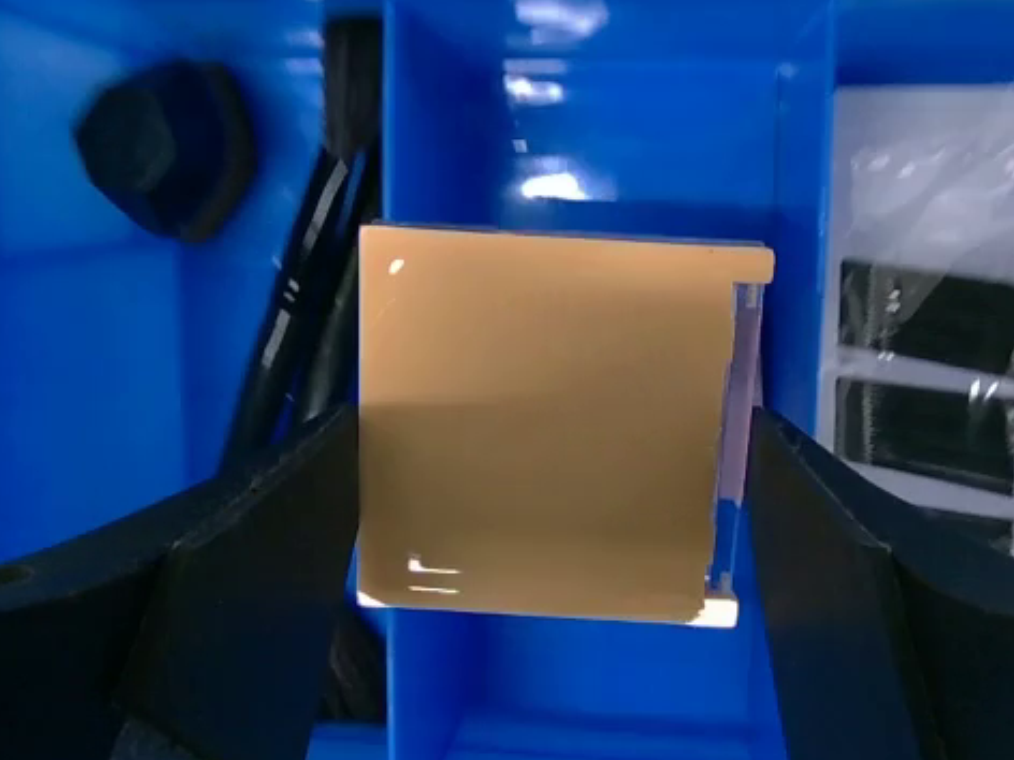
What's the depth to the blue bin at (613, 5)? about 16.1 cm
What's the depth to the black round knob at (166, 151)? about 18.9 cm
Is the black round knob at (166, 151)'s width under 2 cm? no
